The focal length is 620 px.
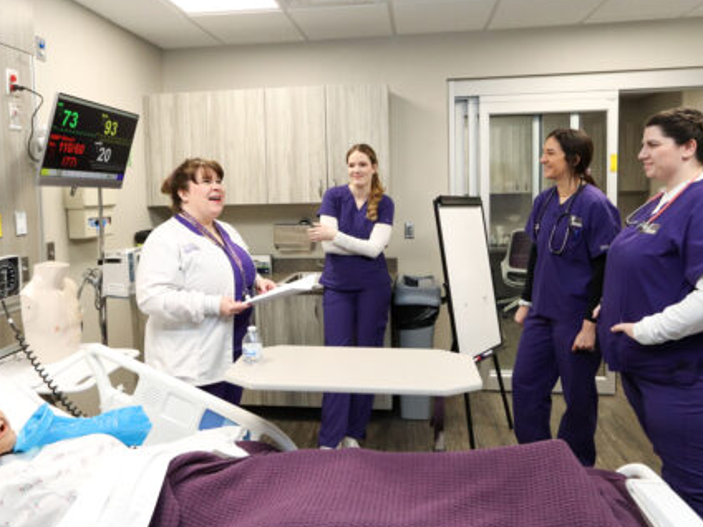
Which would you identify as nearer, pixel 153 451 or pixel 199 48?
pixel 153 451

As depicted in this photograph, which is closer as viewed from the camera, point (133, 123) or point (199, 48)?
point (133, 123)

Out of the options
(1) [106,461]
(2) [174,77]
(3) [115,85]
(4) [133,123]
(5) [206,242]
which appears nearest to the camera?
(1) [106,461]

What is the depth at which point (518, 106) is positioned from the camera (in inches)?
160

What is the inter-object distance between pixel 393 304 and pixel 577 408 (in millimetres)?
1308

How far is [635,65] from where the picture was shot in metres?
3.94

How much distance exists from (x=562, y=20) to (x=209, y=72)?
233cm

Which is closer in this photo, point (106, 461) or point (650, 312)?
point (106, 461)

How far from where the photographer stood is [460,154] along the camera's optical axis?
417 centimetres

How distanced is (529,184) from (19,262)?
3.14 m

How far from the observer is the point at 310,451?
145 centimetres

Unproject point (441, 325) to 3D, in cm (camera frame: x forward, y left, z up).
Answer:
(430, -62, -43)

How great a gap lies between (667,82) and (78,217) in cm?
359

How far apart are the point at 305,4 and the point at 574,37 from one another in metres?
1.77

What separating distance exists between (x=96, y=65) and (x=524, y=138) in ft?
8.86

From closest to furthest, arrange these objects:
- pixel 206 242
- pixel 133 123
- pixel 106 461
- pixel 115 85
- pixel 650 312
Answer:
pixel 106 461 < pixel 650 312 < pixel 206 242 < pixel 133 123 < pixel 115 85

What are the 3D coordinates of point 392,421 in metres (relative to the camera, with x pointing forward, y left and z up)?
(3.62, -0.23, -0.92)

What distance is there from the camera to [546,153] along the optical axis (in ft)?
8.51

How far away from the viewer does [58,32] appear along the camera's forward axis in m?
3.08

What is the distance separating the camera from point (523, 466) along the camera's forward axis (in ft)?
4.24

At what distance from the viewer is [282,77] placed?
13.9 ft

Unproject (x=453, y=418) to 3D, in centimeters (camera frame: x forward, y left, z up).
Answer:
(367, -60, -91)

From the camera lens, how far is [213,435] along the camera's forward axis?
1.72 metres
